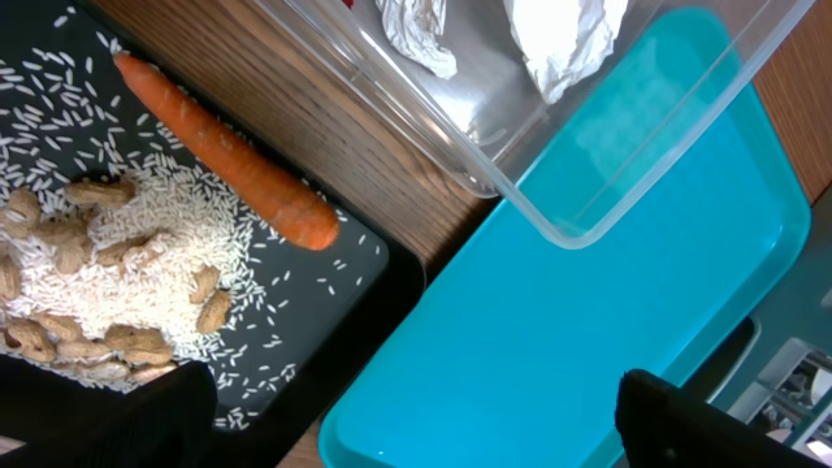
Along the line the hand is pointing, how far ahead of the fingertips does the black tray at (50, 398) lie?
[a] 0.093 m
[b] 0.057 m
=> [a] 0.093 m
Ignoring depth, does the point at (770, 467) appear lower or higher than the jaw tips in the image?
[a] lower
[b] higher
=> [a] lower
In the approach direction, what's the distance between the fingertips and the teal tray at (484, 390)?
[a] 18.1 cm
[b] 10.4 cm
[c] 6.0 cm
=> [a] 18.1 cm
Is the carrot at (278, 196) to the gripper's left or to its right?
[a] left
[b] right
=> [a] left
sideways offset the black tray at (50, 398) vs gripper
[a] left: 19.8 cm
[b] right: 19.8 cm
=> [a] left: 19.8 cm
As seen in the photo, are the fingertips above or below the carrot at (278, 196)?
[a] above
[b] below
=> [b] below
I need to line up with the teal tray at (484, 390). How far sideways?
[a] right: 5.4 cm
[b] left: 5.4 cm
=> [a] right: 5.4 cm
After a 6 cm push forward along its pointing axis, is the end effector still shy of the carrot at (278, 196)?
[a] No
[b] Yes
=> [b] Yes
